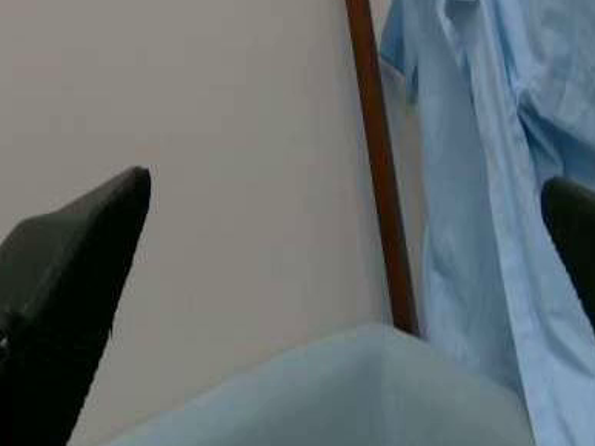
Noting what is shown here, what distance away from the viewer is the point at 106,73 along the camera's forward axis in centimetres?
66.7

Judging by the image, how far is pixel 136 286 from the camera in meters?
0.666

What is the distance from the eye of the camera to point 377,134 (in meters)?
0.983

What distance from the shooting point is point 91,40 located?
65.8 cm

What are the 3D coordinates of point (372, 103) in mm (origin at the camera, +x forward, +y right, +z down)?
(984, 149, -178)

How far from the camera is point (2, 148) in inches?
22.71

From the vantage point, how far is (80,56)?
646 mm

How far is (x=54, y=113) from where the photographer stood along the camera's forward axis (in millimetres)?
618

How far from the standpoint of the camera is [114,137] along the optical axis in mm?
664

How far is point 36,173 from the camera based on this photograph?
59.7cm
